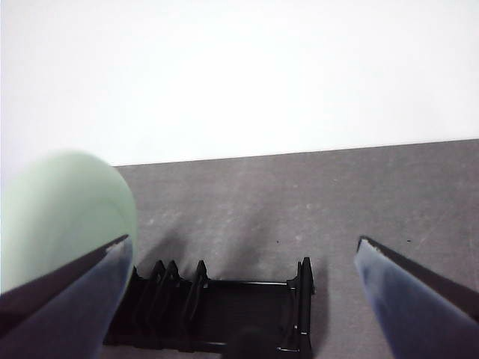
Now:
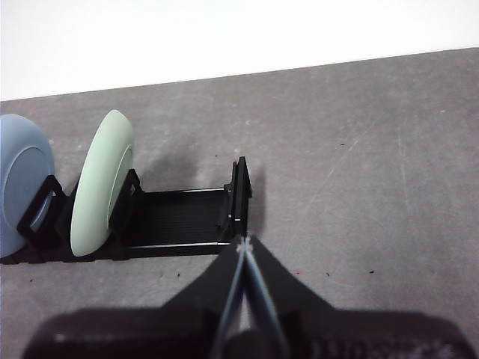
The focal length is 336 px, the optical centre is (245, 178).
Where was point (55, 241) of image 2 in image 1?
[129, 327]
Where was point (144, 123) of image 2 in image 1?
[209, 200]
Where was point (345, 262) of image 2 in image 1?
out of view
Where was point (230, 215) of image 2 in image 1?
[296, 326]
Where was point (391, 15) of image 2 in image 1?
[458, 102]
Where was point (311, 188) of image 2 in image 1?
hidden
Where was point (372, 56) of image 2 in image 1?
[437, 139]
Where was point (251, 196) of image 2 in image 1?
[313, 293]
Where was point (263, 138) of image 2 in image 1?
[324, 226]
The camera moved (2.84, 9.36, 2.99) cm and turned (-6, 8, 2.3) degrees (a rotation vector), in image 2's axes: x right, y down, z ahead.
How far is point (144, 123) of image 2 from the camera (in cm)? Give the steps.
Same point in image 1: (209, 200)
Lens distortion: small
Without the rotation = (209, 200) rotated by (6, -8, -2.3) degrees = (161, 167)
Disparity in y = 167 - 123 = 44 px
Pixels from centre = 167 - 178 = -11 px
Depth = (focal length * move down - pixels from centre * move ahead) / disparity = (336 * 9.36 - (-11) * 2.99) / 44 = (3144.96 - (-32.89)) / 44 = 3177.85 / 44 = 72.2 cm
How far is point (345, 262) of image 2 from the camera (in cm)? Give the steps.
Same point in image 1: out of view, so can't triangulate
Depth: about 43.5 cm
